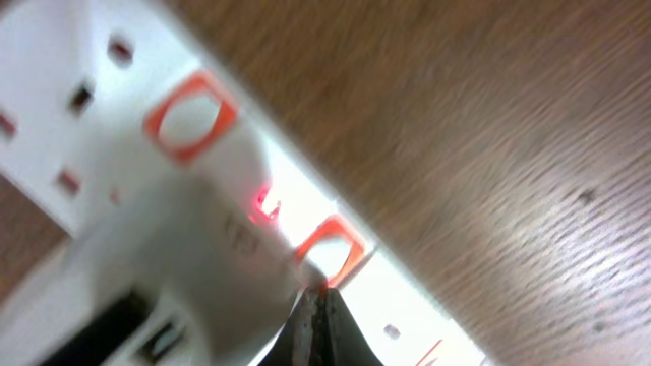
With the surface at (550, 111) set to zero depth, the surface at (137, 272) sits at -4.3 centimeters.
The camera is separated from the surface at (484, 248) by 11.9 centimeters.
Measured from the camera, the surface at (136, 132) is 9.0 centimeters away.
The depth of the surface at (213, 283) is 7.3 centimeters.
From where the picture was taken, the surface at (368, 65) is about 10.7 centimeters away.
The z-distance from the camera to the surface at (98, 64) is 8.7 centimeters.
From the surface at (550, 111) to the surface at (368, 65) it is 6.1 centimeters.
